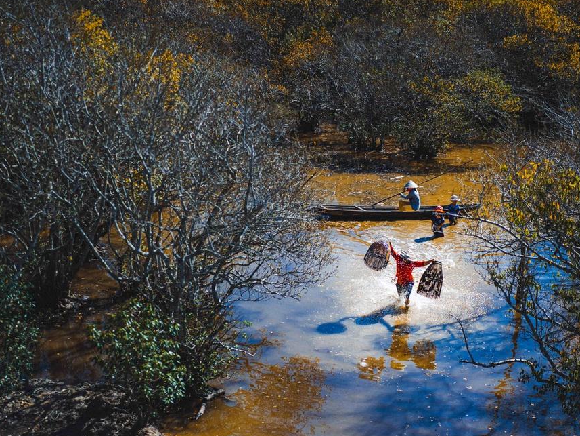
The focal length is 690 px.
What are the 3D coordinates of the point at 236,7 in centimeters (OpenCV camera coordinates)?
(-293, -1155, 3771)

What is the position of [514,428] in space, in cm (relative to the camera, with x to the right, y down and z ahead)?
(377, 353, 1154)

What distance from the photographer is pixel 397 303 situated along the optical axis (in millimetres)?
16210

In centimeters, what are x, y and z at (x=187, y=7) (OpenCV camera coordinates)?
(-514, -1052, 3440)

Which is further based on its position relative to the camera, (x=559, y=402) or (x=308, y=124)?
(x=308, y=124)

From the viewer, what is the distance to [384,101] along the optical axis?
99.2 feet

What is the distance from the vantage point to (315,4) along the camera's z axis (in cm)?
3839

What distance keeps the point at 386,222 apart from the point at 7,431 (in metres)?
14.0

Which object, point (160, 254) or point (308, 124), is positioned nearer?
point (160, 254)

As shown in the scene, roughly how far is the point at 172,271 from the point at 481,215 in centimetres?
689

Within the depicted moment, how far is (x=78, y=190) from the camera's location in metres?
13.6

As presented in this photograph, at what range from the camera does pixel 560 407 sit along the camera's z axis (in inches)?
482

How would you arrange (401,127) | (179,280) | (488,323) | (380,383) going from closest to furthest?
(179,280) < (380,383) < (488,323) < (401,127)

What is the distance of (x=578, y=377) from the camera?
9.07 meters

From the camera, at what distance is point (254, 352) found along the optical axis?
1399cm

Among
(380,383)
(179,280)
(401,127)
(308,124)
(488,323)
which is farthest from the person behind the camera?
(308,124)

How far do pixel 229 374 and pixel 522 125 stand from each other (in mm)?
25020

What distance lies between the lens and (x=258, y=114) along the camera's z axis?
2050 cm

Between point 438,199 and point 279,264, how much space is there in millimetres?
13034

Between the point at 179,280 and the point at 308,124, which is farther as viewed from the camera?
the point at 308,124

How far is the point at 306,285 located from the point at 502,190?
15.6ft

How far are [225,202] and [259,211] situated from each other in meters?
1.72

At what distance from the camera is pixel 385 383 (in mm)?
12944
